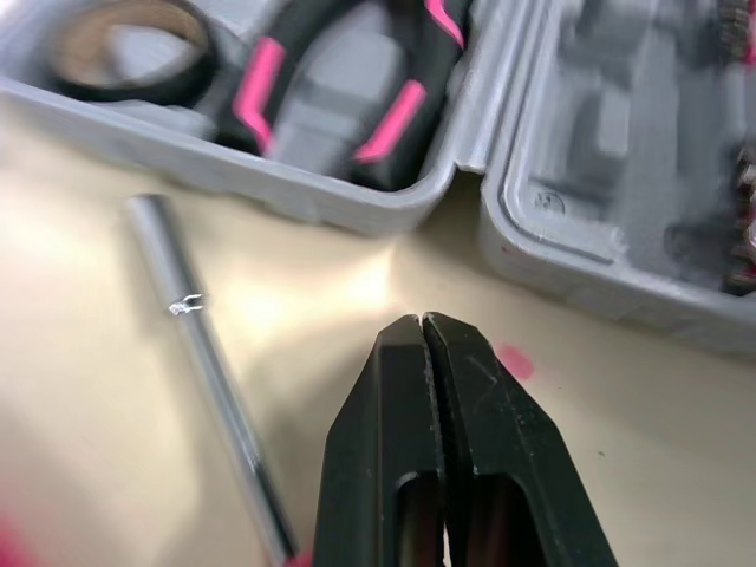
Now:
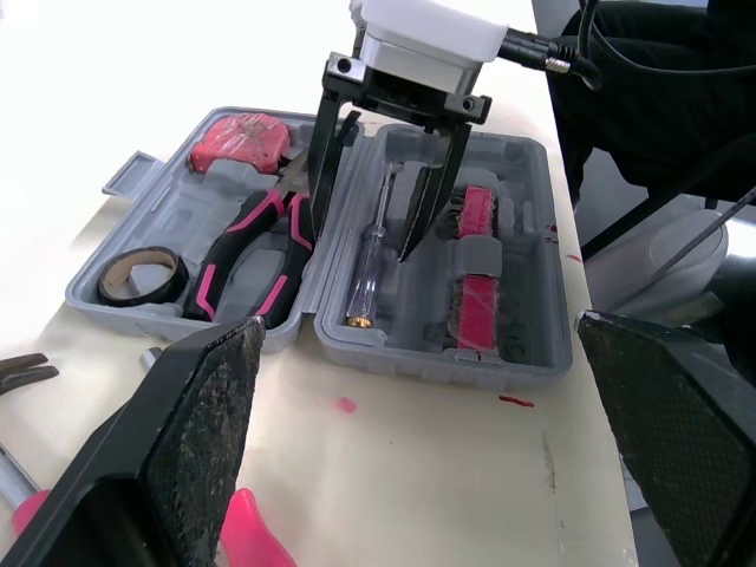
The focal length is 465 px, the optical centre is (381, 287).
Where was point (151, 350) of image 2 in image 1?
[149, 199]
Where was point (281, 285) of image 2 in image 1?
[413, 104]
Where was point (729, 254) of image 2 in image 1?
out of view
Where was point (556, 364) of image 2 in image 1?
out of view
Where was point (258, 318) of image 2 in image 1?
on the gripper
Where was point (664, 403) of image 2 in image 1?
on the gripper
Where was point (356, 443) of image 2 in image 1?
hidden
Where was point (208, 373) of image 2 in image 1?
on the gripper
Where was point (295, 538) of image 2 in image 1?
out of view
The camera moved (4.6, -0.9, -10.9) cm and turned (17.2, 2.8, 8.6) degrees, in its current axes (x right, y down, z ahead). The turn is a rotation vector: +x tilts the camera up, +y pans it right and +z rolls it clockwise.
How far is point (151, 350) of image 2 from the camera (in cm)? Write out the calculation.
Same point in image 1: (149, 199)
Lens distortion: small
Without the rotation = (149, 199) rotated by (-17.2, -2.8, -8.6) degrees = (120, 377)
Shift in x = 120 - 151 = -31 px
Pixels from centre = 120 - 381 = -261 px
Depth = (focal length * move right - pixels from centre * move ahead) / shift = (465 * 4.6 - (-261) * (-10.9)) / (-31) = (2139 - 2844.9) / (-31) = -705.9 / (-31) = 22.8 cm
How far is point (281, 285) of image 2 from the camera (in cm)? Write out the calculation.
Same point in image 1: (413, 104)
Lens distortion: small
Without the rotation = (413, 104) rotated by (-17.2, -2.8, -8.6) degrees = (373, 251)
Shift in x = 373 - 281 = 92 px
Pixels from centre = 373 - 381 = -8 px
Depth = (focal length * move right - pixels from centre * move ahead) / shift = (465 * 4.6 - (-8) * (-10.9)) / 92 = (2139 - 87.2) / 92 = 2051.8 / 92 = 22.3 cm
